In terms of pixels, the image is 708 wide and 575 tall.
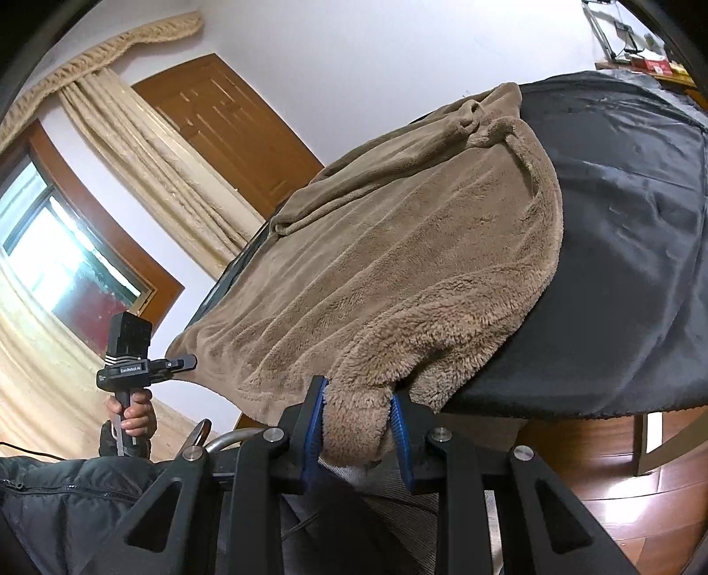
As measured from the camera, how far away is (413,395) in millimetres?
109

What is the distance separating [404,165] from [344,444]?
30.3 cm

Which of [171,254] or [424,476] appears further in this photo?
[171,254]

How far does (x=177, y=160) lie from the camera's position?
0.979m

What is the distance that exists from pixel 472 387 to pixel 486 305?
0.037m

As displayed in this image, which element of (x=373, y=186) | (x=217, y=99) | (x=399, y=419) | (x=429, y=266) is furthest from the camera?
(x=217, y=99)

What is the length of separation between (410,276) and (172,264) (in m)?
1.323

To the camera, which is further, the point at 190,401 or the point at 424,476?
the point at 190,401

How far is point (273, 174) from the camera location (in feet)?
5.276

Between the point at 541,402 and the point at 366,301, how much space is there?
0.389 feet

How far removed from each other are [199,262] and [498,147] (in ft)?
4.368

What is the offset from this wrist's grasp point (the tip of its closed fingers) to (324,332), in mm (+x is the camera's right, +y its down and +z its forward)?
(-22, -21, 52)

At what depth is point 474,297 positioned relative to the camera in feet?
0.378

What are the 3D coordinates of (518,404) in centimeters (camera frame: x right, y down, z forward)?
(6.4, 3.8, 8.9)

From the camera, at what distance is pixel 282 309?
9.82 inches

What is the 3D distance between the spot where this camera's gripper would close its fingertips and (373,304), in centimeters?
5.5

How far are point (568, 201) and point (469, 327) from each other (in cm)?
12.1

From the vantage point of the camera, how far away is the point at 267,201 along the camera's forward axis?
5.089 ft

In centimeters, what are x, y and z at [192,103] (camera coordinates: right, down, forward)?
(-107.4, -135.0, 115.7)

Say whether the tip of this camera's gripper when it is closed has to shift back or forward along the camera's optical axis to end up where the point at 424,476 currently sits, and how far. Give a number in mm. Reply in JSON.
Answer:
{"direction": "back", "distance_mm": 66}

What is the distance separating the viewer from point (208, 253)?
3.843 feet

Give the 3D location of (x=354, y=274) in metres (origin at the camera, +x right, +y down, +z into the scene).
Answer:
(-0.001, -0.025, 0.200)

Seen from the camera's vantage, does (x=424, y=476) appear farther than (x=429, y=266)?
No

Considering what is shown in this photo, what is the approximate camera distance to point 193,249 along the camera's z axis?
3.719 feet

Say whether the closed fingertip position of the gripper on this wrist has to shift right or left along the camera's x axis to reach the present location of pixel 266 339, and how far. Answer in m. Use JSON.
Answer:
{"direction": "left", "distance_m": 0.078}

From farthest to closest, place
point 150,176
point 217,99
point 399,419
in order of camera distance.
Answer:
point 217,99, point 150,176, point 399,419

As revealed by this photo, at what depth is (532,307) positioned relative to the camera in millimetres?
107
